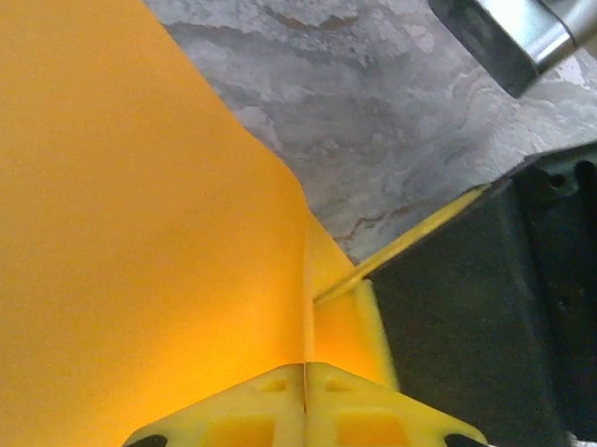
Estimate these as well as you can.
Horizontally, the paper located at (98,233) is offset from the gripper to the left.
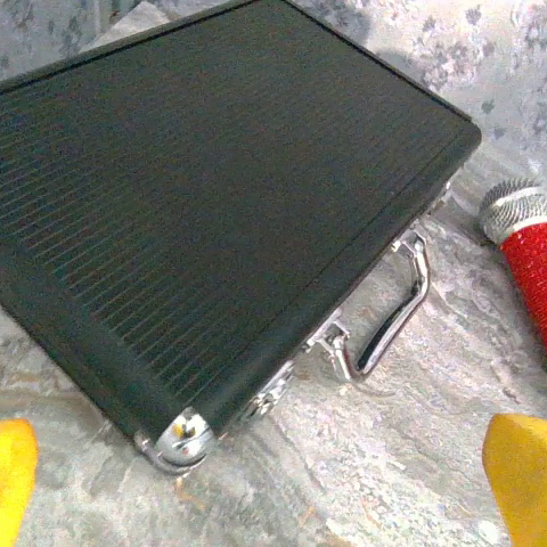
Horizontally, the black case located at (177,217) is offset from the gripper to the left.
